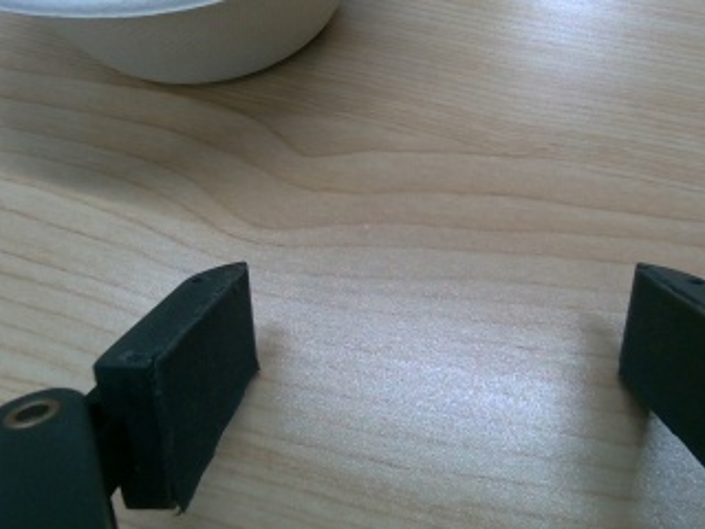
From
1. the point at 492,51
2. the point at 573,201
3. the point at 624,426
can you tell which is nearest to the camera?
the point at 624,426

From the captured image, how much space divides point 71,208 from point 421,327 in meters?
0.095

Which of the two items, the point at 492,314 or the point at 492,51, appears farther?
the point at 492,51

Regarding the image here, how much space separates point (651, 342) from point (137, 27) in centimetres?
12.0

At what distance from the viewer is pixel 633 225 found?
114 mm

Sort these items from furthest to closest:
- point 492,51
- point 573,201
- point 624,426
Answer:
point 492,51 → point 573,201 → point 624,426

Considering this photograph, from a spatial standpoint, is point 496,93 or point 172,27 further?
point 496,93

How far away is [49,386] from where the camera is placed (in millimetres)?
107

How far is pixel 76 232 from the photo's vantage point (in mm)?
126

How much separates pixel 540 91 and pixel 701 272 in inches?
2.65

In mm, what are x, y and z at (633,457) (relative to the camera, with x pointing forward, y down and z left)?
(89, 38, -55)

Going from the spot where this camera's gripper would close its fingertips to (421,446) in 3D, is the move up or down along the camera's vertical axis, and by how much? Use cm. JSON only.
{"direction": "down", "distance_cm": 3.0}

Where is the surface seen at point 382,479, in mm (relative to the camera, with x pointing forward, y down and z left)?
(92, 42, -6)

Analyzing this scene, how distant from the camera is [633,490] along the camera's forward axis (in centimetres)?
8.7

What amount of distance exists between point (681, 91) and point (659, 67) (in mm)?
11

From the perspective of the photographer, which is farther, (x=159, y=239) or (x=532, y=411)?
(x=159, y=239)

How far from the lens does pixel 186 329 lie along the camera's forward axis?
0.069m

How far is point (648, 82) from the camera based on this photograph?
13.6cm

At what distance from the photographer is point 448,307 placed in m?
0.108

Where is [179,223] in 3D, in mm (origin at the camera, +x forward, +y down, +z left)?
(125, -10, 43)

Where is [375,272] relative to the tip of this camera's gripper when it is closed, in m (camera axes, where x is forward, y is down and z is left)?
(0.002, -0.005, 0.013)

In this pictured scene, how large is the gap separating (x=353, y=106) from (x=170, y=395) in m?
0.101

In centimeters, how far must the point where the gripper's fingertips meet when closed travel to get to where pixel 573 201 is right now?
4.5

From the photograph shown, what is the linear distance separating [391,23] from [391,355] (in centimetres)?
11.3

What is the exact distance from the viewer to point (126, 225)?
0.411 ft

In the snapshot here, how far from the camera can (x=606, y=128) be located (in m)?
0.129

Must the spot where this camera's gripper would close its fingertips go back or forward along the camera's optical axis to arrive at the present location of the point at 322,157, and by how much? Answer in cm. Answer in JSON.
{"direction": "forward", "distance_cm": 2.0}
